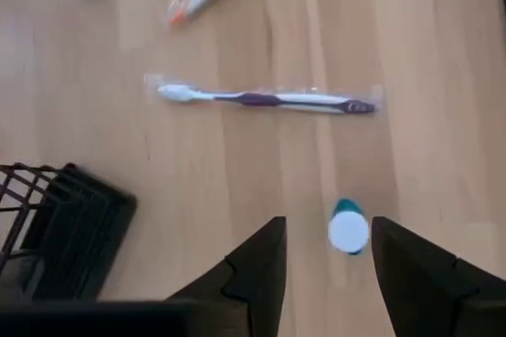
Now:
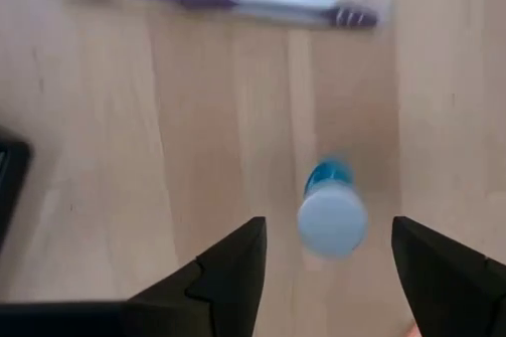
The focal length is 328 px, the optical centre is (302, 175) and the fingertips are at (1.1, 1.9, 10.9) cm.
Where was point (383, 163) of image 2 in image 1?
[387, 205]
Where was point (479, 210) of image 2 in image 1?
[461, 236]
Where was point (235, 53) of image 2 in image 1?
[279, 133]
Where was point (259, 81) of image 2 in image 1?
[296, 151]
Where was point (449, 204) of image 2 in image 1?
[438, 233]
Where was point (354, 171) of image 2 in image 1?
[366, 210]
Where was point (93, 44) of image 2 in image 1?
[183, 130]
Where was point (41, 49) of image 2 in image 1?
[150, 135]
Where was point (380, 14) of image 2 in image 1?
[376, 106]
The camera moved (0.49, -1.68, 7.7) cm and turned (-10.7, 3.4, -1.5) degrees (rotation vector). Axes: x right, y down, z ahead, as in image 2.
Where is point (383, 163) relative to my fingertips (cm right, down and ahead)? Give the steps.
In image 1: (387, 205)
Lens distortion: small
Corrected for the turn = (387, 205) rotated by (10.7, -3.4, 1.5) degrees = (366, 146)
Parallax in x = 366 − 383 = -17 px
Pixels from centre = 366 − 302 = 64 px
Depth = (focal length × move right − pixels from centre × move ahead) / parallax = (328 × 0.49 − 64 × 7.7) / (-17) = (160.72 − 492.8) / (-17) = -332.08 / (-17) = 19.5 cm
Right of the camera = (x − centre x) × depth / focal length = (383 − 302) × 19.5 / 328 = 4.8 cm
Down from the camera = (y − centre y) × depth / focal length = (163 − 175) × 19.5 / 328 = -0.7 cm
Offset = (right, down, depth) − fingertips = (4.8, -0.7, 19.5) − (1.1, 1.9, 10.9) = (3.7, -2.6, 8.6) cm
Between the fingers? no
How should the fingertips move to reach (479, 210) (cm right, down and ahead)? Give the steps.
In image 1: (461, 236)
Lens distortion: small
Corrected for the turn = (461, 236) rotated by (10.7, -3.4, 1.5) degrees = (434, 177)
Parallax in x = 434 − 479 = -45 px
Pixels from centre = 434 − 302 = 132 px
Depth = (focal length × move right − pixels from centre × move ahead) / parallax = (328 × 0.49 − 132 × 7.7) / (-45) = (160.72 − 1016.4) / (-45) = -855.68 / (-45) = 19.0 cm
Right of the camera = (x − centre x) × depth / focal length = (479 − 302) × 19.0 / 328 = 10.3 cm
Down from the camera = (y − centre y) × depth / focal length = (210 − 175) × 19.0 / 328 = 2.0 cm
Offset = (right, down, depth) − fingertips = (10.3, 2.0, 19.0) − (1.1, 1.9, 10.9) = (9.2, 0.1, 8.1) cm
Between the fingers? no
